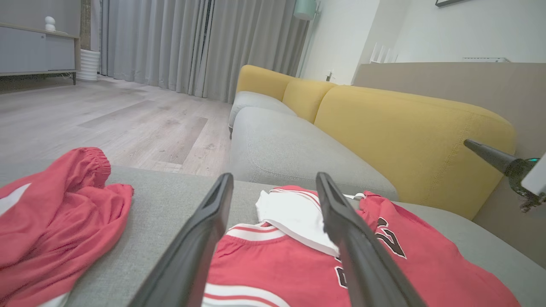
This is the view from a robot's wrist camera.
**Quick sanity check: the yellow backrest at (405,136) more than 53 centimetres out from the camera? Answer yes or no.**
yes

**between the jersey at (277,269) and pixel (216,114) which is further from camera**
pixel (216,114)

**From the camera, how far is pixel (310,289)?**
20.3 centimetres

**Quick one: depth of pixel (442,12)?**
135.6 centimetres

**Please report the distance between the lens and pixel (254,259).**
22.1 centimetres

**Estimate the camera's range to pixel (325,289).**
20.9 centimetres

